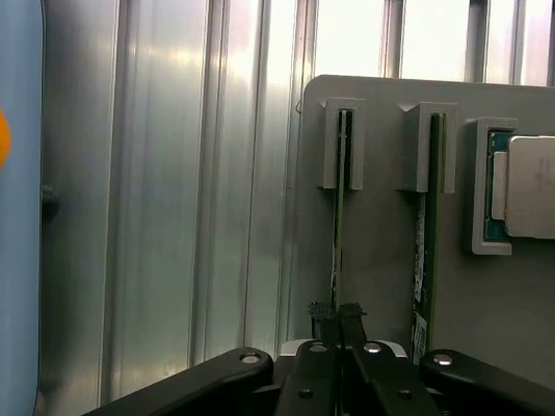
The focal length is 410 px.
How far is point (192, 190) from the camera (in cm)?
18.7
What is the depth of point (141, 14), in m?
0.184
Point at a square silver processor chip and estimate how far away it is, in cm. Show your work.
Pixel: (550, 192)
Opposite edges: (550, 136), (550, 238)
Apparent size = 238 - 136 = 102 px
Physical size: about 4.3 cm
Depth = focal length * physical size / apparent size = 410 * 4.3 / 102 = 17.3 cm
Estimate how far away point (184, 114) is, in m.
0.186
